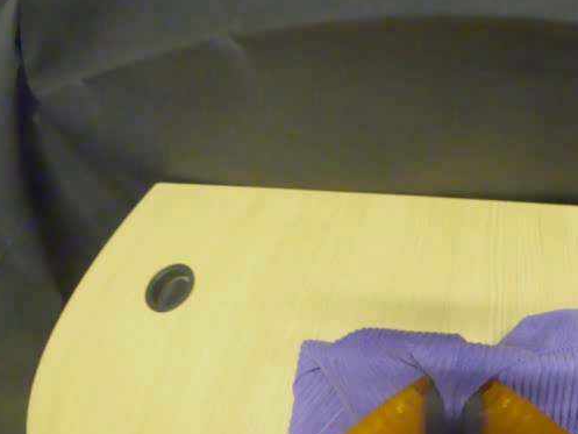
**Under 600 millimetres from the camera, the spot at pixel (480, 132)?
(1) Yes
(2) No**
1

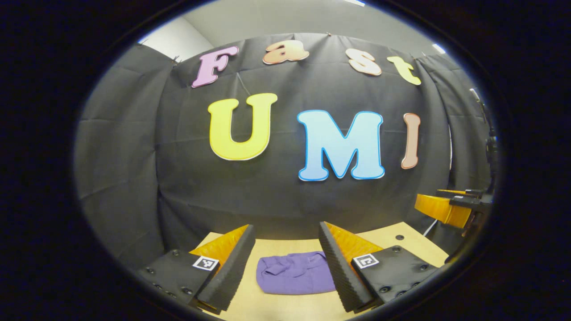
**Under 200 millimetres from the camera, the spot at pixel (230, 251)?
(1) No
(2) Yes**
2

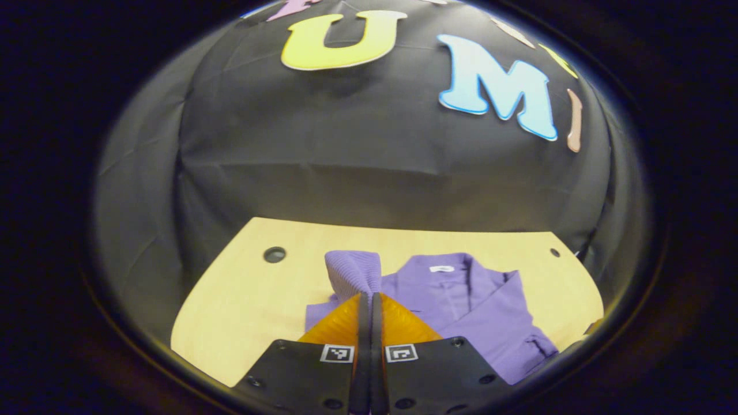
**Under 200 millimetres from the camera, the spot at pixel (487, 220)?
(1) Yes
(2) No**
2

